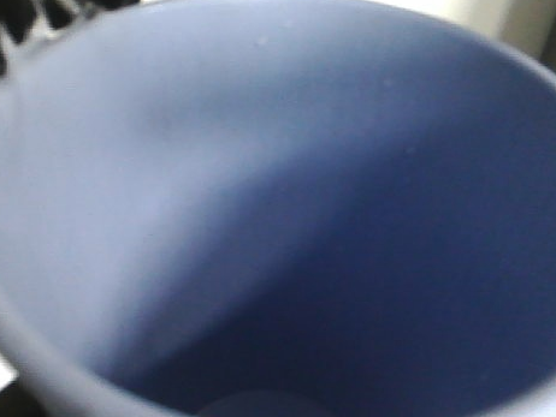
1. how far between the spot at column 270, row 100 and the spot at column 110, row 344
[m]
approx. 0.056 meters
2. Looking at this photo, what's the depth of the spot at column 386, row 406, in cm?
approx. 8.2 centimeters
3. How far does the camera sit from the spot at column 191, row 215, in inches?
approx. 4.9 inches
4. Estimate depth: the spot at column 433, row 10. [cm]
approx. 35.3 centimeters
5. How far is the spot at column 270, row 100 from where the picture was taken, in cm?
approx. 11.5 centimeters
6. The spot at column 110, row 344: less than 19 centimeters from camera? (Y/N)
Y
